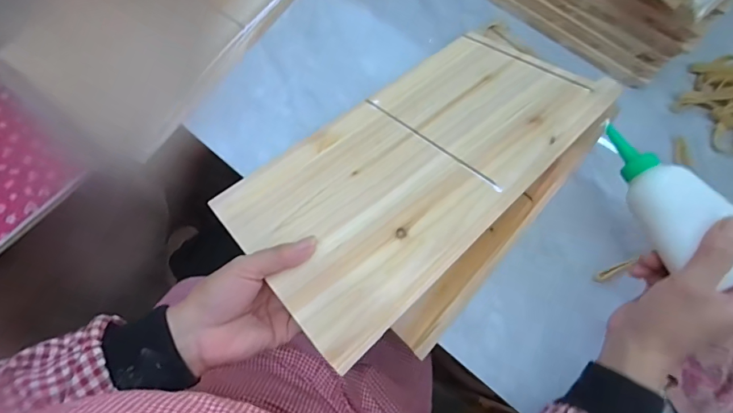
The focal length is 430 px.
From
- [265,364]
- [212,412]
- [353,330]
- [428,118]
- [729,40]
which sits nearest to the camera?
[212,412]

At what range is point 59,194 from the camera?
750 mm

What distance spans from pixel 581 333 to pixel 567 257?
0.277 feet

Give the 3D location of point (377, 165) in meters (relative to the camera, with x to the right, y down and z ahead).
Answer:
(0.011, -0.039, 0.413)

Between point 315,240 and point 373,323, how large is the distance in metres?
0.086

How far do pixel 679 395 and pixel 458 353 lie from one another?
0.210 meters

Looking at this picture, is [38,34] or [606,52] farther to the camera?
[38,34]

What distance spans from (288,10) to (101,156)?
0.691m

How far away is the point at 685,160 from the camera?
48.3cm

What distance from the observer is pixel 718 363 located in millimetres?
402

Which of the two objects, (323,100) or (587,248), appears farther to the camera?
(323,100)

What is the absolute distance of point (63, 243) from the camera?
0.997 meters

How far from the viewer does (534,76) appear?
0.438 metres

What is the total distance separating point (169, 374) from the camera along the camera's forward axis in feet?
1.045

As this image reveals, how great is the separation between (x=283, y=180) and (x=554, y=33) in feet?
1.297

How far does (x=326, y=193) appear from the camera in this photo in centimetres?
40.5

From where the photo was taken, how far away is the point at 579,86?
16.53 inches

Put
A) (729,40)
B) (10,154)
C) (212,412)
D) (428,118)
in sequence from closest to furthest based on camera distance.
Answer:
(212,412), (428,118), (729,40), (10,154)

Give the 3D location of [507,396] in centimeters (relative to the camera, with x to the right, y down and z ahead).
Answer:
(13.2, 17.8, 39.8)

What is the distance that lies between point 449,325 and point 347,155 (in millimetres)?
196

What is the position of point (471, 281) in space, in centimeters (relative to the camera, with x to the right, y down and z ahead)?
(10.6, 7.5, 42.8)

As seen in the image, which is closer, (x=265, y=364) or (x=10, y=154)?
(x=265, y=364)

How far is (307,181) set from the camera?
418 millimetres
